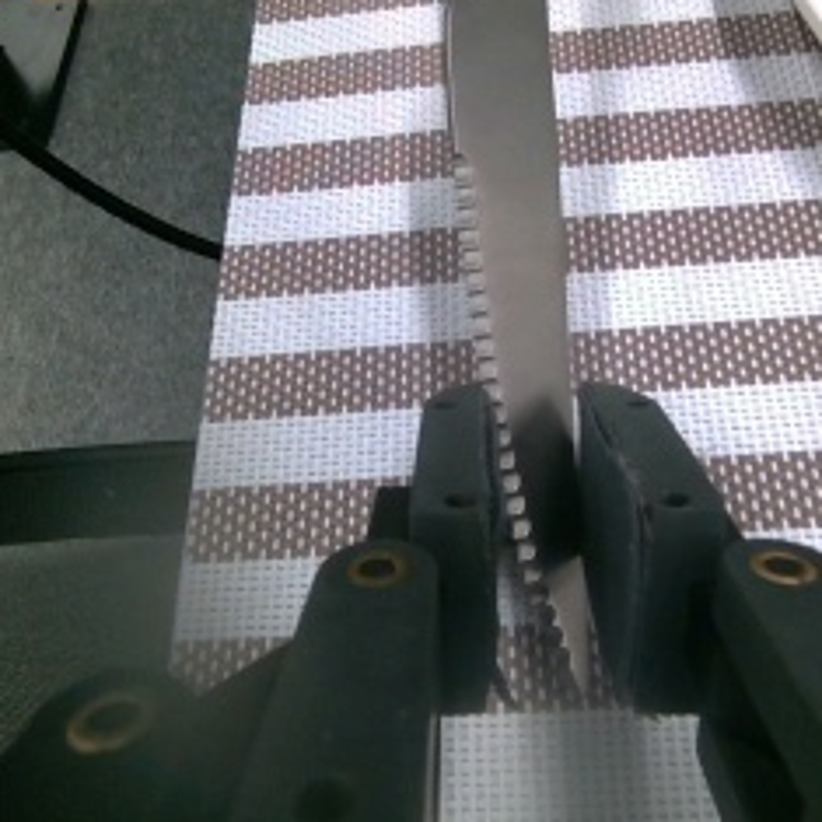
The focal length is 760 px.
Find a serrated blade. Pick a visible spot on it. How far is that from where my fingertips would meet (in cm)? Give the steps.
Where the fingertips would meet: at (530, 444), depth ~ 11.2 cm
Serrated blade: at (501, 78), depth ~ 9.7 cm
Ahead = object depth - fingertip depth = 9.7 - 11.2 = -1.5 cm
Right of the fingertips ~ -0.5 cm
Down from the fingertips ~ -4.8 cm
Straight-line distance = sqrt(ahead**2 + right**2 + down**2) = sqrt((-1.5)**2 + (-0.5)**2 + (-4.8)**2) = 5.1 cm
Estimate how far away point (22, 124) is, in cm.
108.6
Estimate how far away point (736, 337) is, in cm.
11.9
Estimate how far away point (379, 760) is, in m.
0.048
